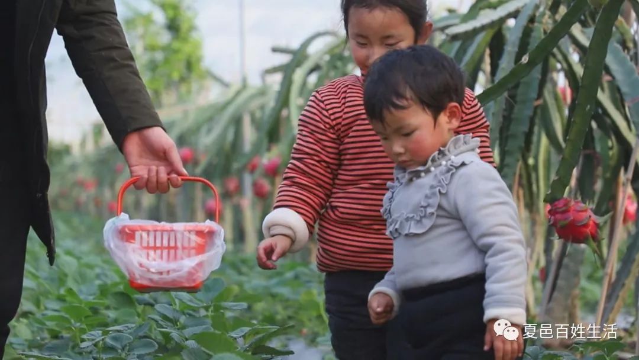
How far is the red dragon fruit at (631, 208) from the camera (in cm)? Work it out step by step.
Edges: (630, 193), (627, 223)
Real span ~ 13.8 cm
Apparent span = sqrt((630 - 627)**2 + (223 - 193)**2) = 30 px
Focal length ~ 1050 px
Distance = focal length * real span / apparent span = 1050 * 13.8 / 30 = 483.0 cm
